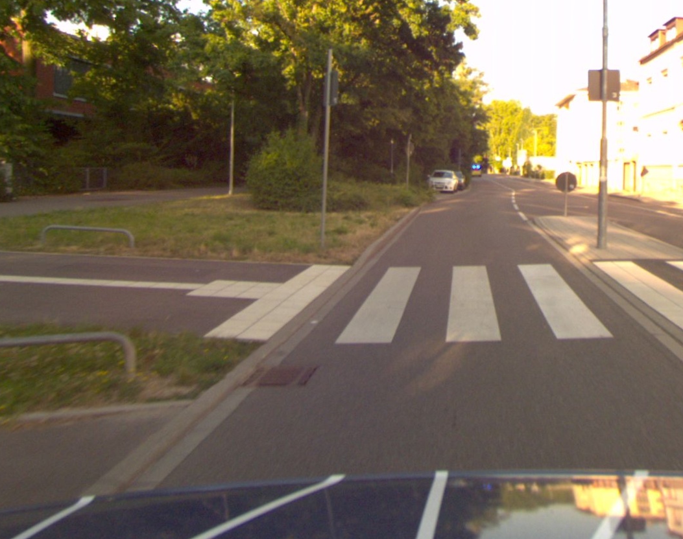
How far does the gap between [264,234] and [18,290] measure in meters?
5.34

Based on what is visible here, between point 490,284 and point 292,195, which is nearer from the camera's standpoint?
point 490,284

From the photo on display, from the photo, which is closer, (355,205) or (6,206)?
(355,205)

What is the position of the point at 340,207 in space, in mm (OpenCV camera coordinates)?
(113, -1954, 18362)

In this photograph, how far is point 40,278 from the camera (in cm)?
925

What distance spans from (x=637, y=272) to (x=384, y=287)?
12.4 feet

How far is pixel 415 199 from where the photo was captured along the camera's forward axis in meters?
22.0

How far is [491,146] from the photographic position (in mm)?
75318

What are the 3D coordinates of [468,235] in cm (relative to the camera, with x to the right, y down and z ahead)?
(312, -81, 1384)

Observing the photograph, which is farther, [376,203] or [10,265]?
[376,203]

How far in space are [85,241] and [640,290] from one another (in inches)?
378

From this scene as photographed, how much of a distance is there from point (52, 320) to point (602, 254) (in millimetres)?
8252

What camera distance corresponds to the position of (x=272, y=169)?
18.3 metres

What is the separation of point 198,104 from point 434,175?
15.6 meters

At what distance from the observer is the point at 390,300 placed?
7.80 metres

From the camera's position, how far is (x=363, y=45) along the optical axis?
66.9 ft

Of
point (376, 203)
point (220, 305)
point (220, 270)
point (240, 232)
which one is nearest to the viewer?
point (220, 305)

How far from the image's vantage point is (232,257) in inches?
415

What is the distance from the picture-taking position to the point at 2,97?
2377cm

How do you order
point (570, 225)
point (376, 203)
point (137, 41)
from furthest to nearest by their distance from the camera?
point (137, 41)
point (376, 203)
point (570, 225)

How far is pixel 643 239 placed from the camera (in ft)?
39.8

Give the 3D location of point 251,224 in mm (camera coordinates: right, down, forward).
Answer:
(-2004, -1160, 14881)

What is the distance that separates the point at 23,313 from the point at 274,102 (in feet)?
57.1
